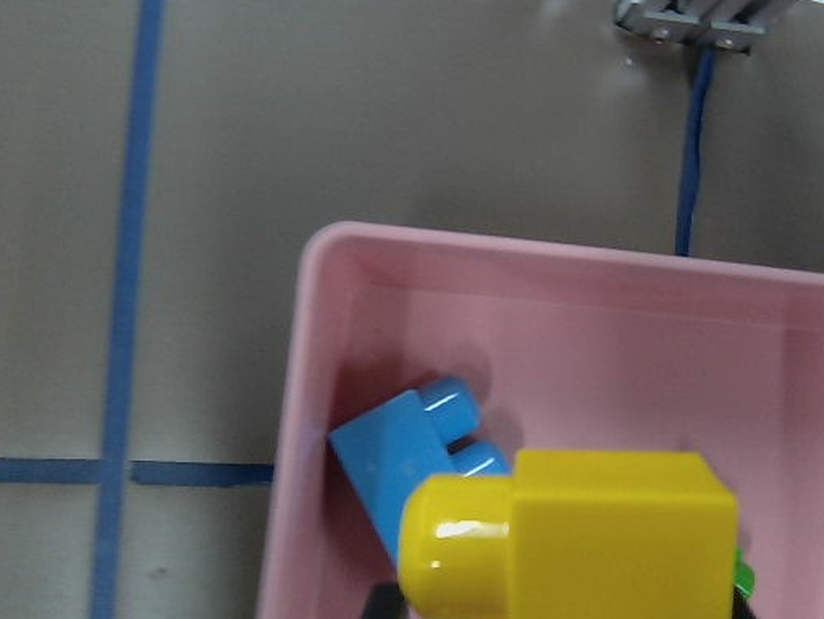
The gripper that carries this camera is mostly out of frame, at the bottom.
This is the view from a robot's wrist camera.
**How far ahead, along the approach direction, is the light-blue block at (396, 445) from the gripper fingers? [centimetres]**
14.0

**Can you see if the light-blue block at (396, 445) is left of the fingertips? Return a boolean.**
true

